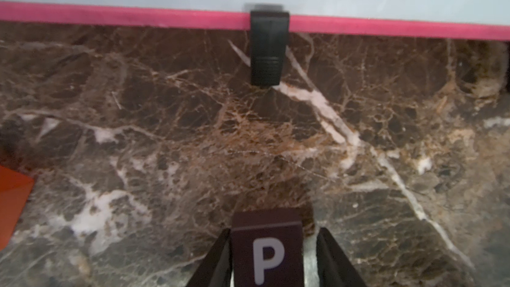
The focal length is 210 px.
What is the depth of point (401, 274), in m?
0.108
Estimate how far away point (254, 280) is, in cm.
8.5
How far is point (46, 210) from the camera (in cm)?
9.0
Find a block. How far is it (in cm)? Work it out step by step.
Pixel: (265, 232)
Edges: (232, 256), (302, 250)
Span in the image = √((302 − 232)² + (256 − 250)²) = 70 px
Actual span ≈ 2.9 cm
Depth = focal length × actual span ÷ span in the image = 210 × 2.9 ÷ 70 = 8.7 cm
